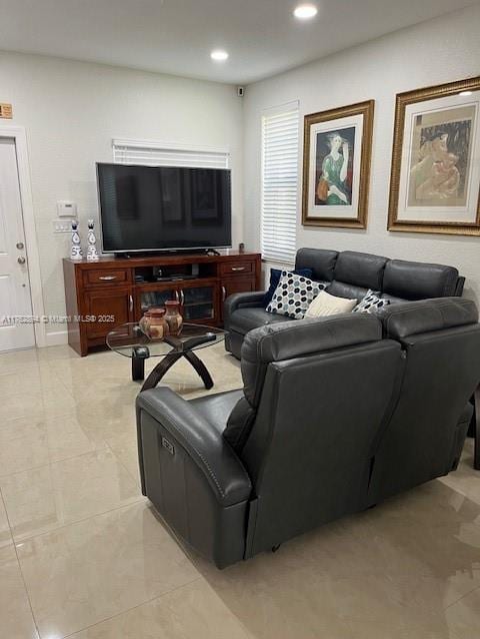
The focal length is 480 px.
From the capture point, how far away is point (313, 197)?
4.61 metres

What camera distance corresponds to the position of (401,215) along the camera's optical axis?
3740 millimetres

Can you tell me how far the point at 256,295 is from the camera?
434cm

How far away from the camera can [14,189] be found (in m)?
4.36

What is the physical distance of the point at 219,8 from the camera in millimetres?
3145

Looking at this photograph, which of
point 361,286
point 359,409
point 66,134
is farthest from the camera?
point 66,134

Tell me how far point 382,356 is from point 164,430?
886 millimetres

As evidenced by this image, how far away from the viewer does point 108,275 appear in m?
4.39

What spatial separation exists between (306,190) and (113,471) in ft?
10.7

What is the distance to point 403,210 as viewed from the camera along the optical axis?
372 cm

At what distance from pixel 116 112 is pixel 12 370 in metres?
2.65

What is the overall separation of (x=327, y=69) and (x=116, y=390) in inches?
131

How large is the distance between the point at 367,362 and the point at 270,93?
4176mm

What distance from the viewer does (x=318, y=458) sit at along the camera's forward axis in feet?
5.69

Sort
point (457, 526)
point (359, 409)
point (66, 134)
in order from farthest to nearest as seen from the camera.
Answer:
point (66, 134)
point (457, 526)
point (359, 409)

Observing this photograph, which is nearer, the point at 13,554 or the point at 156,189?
the point at 13,554

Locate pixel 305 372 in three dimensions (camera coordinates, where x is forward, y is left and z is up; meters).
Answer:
(1.50, -0.21, -0.17)

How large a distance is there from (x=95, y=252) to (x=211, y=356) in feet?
4.89

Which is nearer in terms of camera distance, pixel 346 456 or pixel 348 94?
pixel 346 456

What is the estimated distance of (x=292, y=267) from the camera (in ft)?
16.6

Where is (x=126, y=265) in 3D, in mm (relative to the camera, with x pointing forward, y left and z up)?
(4445, 1060, 509)

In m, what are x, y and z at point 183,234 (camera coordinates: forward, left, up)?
(4.91, 0.58, 0.88)

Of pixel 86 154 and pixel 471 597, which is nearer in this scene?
pixel 471 597
